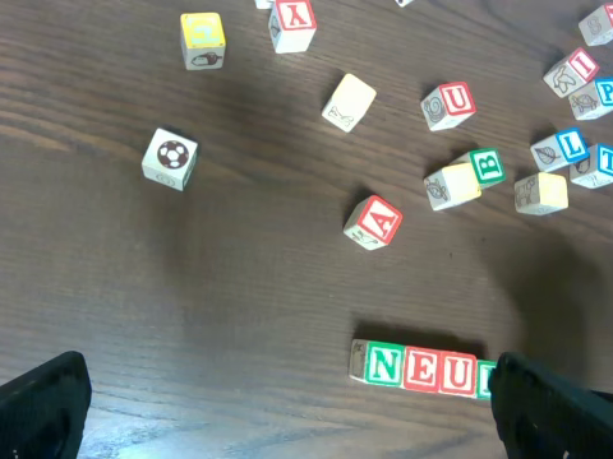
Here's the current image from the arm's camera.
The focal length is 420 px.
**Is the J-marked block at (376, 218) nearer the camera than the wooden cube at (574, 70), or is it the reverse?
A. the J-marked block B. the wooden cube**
A

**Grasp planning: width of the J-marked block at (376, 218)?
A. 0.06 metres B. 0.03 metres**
B

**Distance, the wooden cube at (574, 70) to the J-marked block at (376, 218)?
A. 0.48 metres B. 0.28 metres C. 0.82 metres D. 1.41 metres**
B

